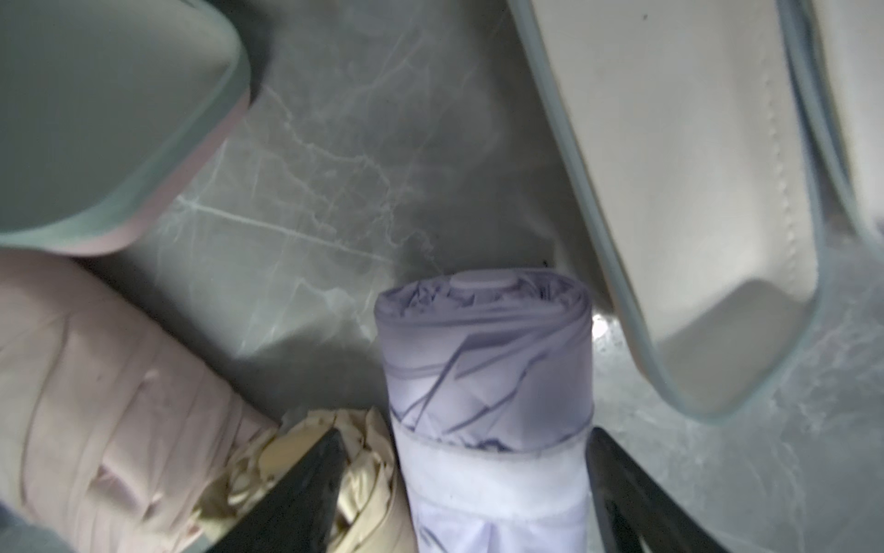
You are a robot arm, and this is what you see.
For the fingers to line up with the rolled lavender fabric umbrella at x=482, y=364, the hand should shift 7mm right.
For the fingers to line up with the cream black-marked folded umbrella at x=368, y=484, the hand should shift 31mm left.
In the wrist camera image, pointing straight at the rolled lavender fabric umbrella at x=482, y=364 requires the gripper to move up.
